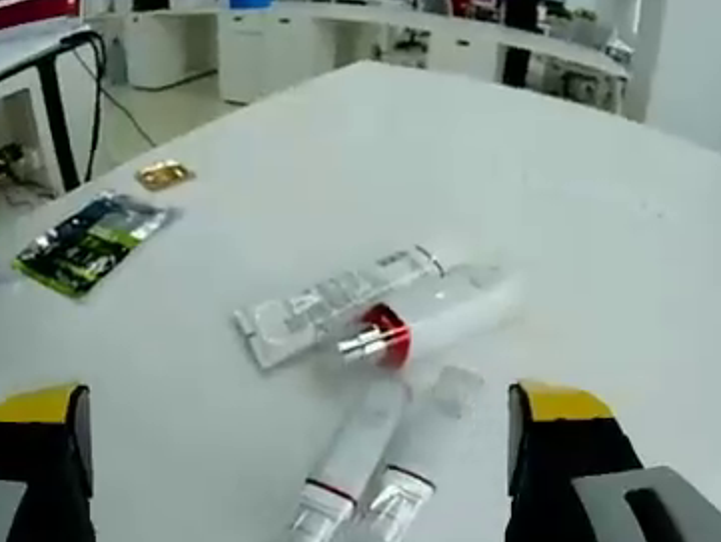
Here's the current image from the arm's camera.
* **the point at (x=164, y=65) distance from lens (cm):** 315.3
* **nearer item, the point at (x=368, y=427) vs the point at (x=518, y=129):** point at (x=368, y=427)
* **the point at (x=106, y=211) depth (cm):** 39.3
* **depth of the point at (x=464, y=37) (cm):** 204.7
